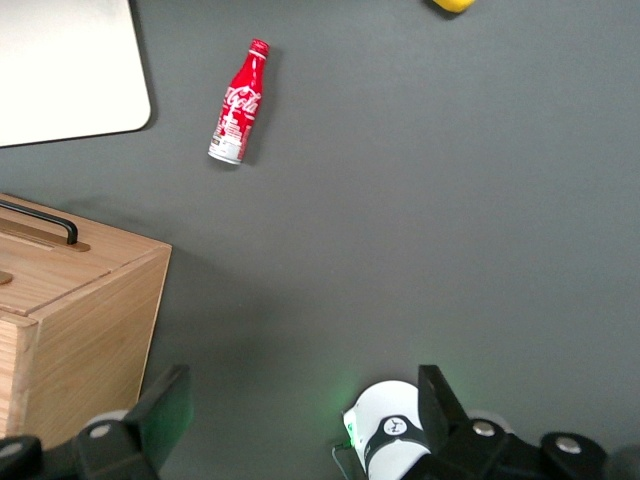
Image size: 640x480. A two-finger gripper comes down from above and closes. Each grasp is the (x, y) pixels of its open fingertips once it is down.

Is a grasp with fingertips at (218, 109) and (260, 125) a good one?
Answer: Yes

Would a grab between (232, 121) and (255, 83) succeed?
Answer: No

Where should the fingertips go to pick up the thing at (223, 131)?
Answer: [[222, 94], [264, 110]]

